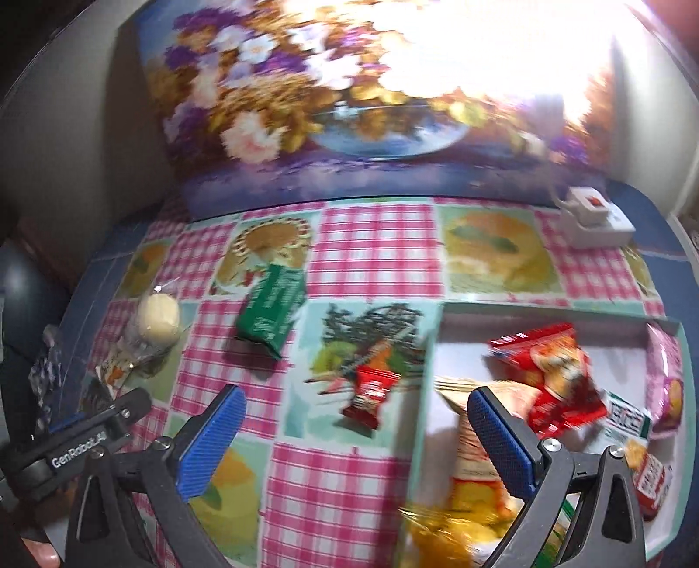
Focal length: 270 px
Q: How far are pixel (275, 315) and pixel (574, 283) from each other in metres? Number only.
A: 0.277
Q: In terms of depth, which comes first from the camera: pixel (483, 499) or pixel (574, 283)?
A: pixel (483, 499)
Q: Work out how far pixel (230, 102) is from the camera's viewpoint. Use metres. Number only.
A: 0.223
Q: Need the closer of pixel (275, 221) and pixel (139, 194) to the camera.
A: pixel (275, 221)
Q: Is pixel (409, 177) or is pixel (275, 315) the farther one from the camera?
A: pixel (409, 177)
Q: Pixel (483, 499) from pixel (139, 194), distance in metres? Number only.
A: 0.764
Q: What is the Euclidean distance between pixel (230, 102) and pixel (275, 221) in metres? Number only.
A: 0.168
